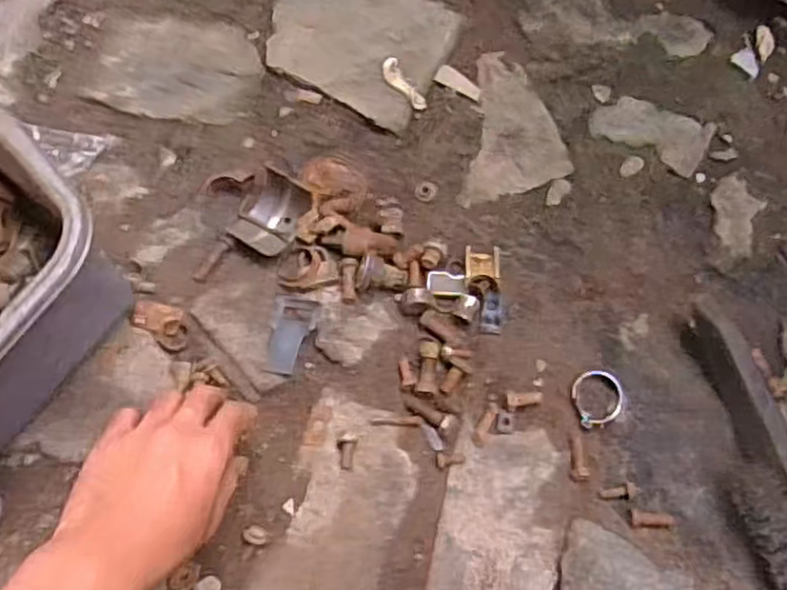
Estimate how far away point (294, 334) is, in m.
0.540
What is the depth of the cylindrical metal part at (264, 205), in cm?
58.1
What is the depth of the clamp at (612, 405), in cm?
53.6
